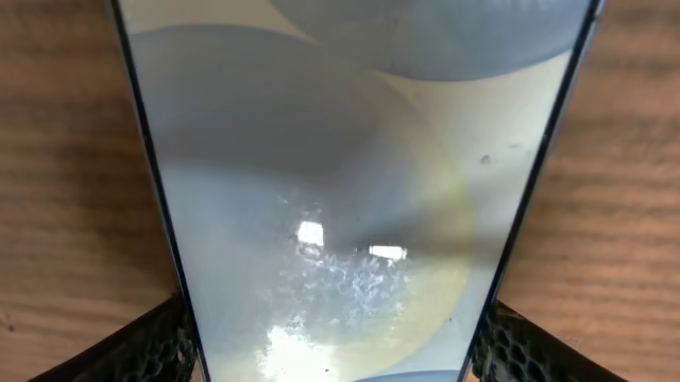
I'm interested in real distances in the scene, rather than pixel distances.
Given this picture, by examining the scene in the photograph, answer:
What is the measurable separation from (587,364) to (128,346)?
0.273 ft

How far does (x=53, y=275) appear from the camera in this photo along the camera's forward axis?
3.57 inches

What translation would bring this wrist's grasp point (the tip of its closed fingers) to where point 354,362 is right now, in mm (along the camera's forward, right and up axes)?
(1, 5, -14)

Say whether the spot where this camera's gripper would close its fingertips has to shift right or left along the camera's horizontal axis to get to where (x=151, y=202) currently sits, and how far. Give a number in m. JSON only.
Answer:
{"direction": "left", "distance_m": 0.043}

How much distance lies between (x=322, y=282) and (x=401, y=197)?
29 millimetres

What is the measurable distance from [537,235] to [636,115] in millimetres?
33

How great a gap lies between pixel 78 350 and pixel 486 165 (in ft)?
0.423

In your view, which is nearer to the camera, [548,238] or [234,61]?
[234,61]

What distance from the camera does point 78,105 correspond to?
68 millimetres

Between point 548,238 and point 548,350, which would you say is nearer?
point 548,350

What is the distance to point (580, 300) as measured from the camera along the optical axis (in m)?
0.096

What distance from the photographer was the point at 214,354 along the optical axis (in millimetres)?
96

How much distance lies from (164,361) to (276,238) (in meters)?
0.039

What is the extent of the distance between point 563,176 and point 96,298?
0.406 feet

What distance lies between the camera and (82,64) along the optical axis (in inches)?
2.54

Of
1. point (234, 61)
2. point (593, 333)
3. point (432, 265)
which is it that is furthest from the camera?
point (593, 333)

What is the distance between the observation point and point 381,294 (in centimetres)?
8.5

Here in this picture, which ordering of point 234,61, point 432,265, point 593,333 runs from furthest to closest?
point 593,333
point 432,265
point 234,61

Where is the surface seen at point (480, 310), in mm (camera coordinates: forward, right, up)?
(89, 36, -31)

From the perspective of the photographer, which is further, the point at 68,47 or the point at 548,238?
the point at 548,238

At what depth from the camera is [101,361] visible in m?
0.059

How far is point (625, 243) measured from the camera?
0.282 ft

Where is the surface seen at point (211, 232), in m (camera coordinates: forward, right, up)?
(0.077, -0.029, -0.009)

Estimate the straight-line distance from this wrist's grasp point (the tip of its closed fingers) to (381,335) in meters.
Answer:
0.013

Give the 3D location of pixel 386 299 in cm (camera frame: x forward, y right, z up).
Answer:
(8.6, 1.1, -2.7)

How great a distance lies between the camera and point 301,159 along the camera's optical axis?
0.228ft
